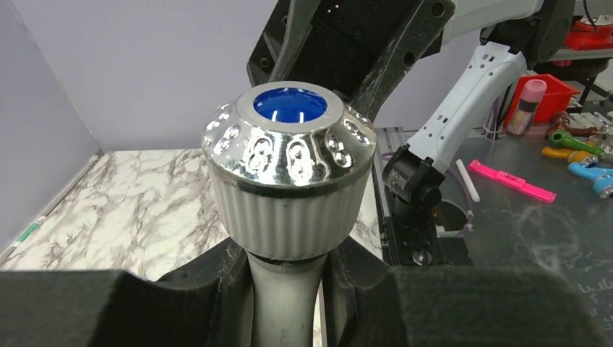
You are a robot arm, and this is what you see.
(1) Compute the depth of pixel x=554, y=82 in camera coordinates. (in centimeters) Roughly is fine.
Solution: The range from the camera to pixel x=554, y=82 is 77 centimetres.
(2) Depth-wise, which is further back, pixel x=423, y=212 or pixel x=192, y=118?
Solution: When pixel x=423, y=212 and pixel x=192, y=118 are compared by camera distance, the farther is pixel x=192, y=118.
(3) Let me know the depth of pixel x=410, y=261. (in centimeters) Roughly is fine.
Solution: The estimated depth of pixel x=410, y=261 from the camera is 51 centimetres.
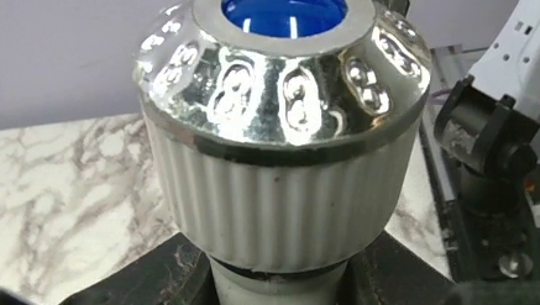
(4) Compute the depth of pixel x=496, y=15 in camera coordinates. (in centimeters) Roughly is fine.
Solution: The range from the camera to pixel x=496, y=15 is 77 centimetres.
(5) Depth-wise, which is further back, pixel x=405, y=66 or pixel x=418, y=232?
Solution: When pixel x=405, y=66 and pixel x=418, y=232 are compared by camera distance, the farther is pixel x=418, y=232.
(6) Let me know the depth of pixel x=95, y=26. (in centimeters) Roughly is fine.
Solution: The estimated depth of pixel x=95, y=26 from the camera is 80 centimetres.
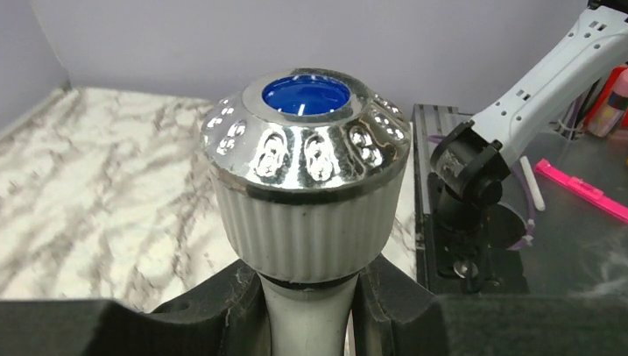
(7) Compute the depth of pixel x=538, y=117 in camera coordinates. (in centimeters) Roughly is fine.
Solution: The range from the camera to pixel x=538, y=117 is 42 centimetres.
(8) Depth-wise, which is further back, pixel x=584, y=246 or pixel x=363, y=4?
Solution: When pixel x=584, y=246 and pixel x=363, y=4 are compared by camera distance, the farther is pixel x=363, y=4.
(9) Let me know the depth of pixel x=623, y=167. (in centimeters) Roughly is fine.
Solution: The estimated depth of pixel x=623, y=167 from the camera is 63 centimetres.
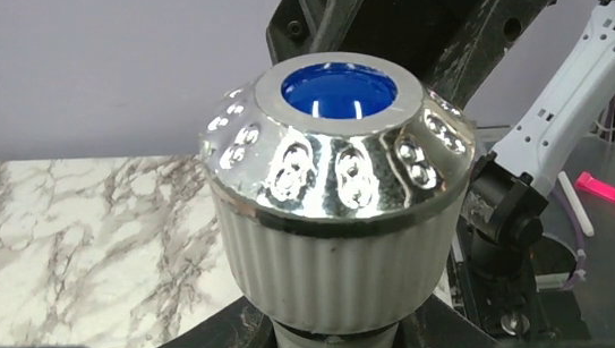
(10) Compute the depth of pixel x=178, y=127 in camera coordinates. (in centimeters) Roughly is fine.
Solution: The range from the camera to pixel x=178, y=127 is 85 centimetres.
(11) Depth-wise, which is further back, pixel x=492, y=185 or pixel x=424, y=171?
Solution: When pixel x=492, y=185 and pixel x=424, y=171 are compared by camera distance, the farther is pixel x=492, y=185.
(12) Let me know the depth of pixel x=147, y=26. (in centimeters) Roughly is fine.
Solution: The estimated depth of pixel x=147, y=26 from the camera is 75 centimetres.
